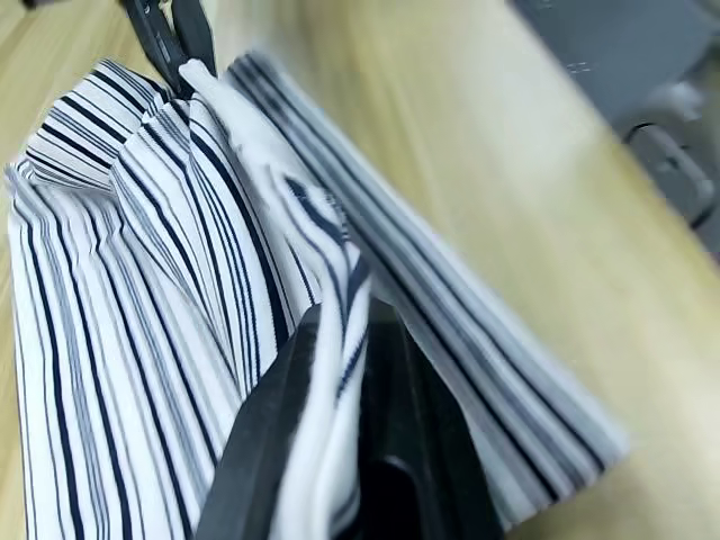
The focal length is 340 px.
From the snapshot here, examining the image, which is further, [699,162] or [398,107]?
[398,107]

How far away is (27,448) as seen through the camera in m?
0.14

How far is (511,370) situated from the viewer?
0.11m

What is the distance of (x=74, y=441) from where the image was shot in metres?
0.13

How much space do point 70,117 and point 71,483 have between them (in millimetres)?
191

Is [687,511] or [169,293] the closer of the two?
[687,511]

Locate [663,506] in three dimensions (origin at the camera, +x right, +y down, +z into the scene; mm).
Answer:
(94, 68, 105)

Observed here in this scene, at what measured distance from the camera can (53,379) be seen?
0.14 meters

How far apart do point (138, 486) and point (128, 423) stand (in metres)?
0.02

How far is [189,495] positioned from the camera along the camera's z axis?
0.366ft

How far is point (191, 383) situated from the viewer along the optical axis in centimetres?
12.6

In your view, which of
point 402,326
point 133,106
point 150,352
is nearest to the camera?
point 402,326

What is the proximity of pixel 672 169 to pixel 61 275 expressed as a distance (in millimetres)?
306

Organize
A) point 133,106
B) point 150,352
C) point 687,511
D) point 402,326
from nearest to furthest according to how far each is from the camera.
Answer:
1. point 402,326
2. point 687,511
3. point 150,352
4. point 133,106

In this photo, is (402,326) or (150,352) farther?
(150,352)

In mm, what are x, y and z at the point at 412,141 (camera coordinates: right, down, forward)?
(29, -85, 197)

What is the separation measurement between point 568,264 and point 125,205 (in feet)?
0.66

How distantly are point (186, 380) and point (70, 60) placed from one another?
444 mm

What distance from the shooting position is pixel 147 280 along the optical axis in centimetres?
15.3

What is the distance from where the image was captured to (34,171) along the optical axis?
188 millimetres

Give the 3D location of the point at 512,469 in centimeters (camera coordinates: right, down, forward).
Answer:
(4.2, 5.0, 9.4)

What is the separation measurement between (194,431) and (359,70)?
243mm

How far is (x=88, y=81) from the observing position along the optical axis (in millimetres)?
194
